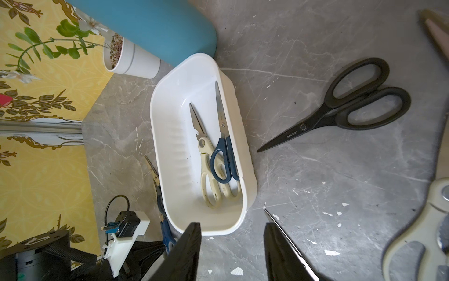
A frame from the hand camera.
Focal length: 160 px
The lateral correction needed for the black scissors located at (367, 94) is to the right.
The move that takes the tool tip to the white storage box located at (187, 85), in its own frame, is 7.7 cm to the left, 4.3 cm up and 24.5 cm forward.
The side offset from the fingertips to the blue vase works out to 8.4 cm to the left.
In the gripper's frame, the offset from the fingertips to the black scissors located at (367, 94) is 15.9 cm to the right, 5.2 cm up and 12.4 cm forward.
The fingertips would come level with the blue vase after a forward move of 18.8 cm.
